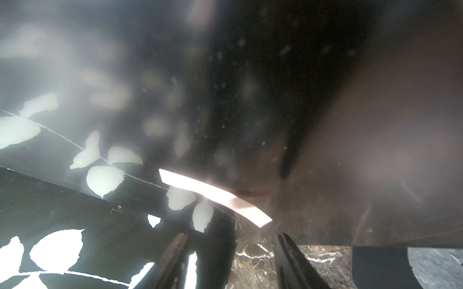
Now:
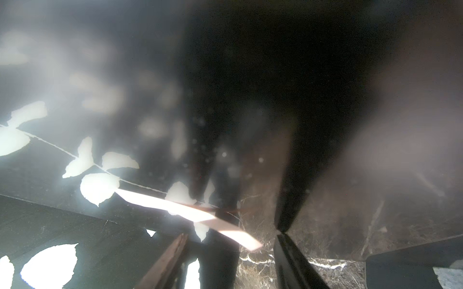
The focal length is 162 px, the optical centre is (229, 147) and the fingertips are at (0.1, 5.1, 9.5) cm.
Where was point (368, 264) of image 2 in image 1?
[354, 257]
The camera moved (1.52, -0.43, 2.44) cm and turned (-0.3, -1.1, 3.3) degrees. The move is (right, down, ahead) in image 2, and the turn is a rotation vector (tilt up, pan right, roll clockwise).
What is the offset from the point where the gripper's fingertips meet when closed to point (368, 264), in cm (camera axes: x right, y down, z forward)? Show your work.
Same point in image 1: (354, 257)
Lens distortion: small
Corrected for the turn = (354, 257) rotated by (0.3, 1.1, -3.3) degrees = (365, 250)
Parallax in y = 250 - 264 = -14 px
Pixels from centre = 250 - 147 = 103 px
Depth = (focal length * move down - pixels from centre * move ahead) / parallax = (162 * (-0.43) - 103 * 2.44) / (-14) = (-69.66 - 251.32) / (-14) = -320.98 / (-14) = 22.9 cm
Right of the camera: about 19.7 cm
Down from the camera: about 15.4 cm
Offset = (right, down, depth) - fingertips = (19.7, 15.4, 22.9) - (0.1, 5.1, 9.5) = (19.6, 10.3, 13.4) cm
Between the fingers? no
